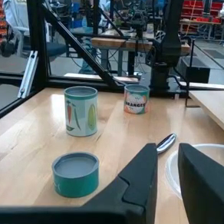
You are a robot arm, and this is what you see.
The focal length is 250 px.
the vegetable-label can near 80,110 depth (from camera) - 484 mm
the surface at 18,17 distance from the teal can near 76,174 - 2947 mm
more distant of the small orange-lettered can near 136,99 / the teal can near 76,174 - the small orange-lettered can
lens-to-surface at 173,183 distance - 307 mm
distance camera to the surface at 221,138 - 497 mm
